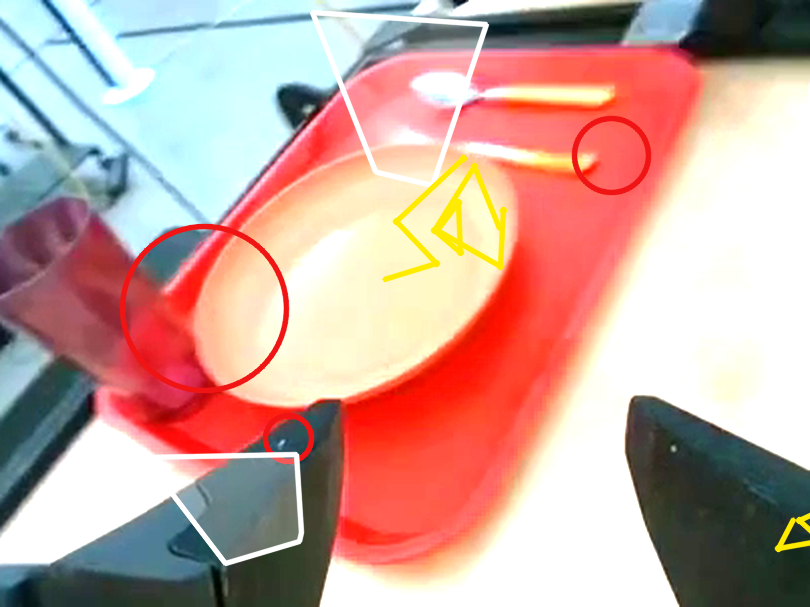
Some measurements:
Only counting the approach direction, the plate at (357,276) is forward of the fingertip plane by 38.9cm.
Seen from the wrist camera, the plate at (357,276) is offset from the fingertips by 6.5cm to the left.
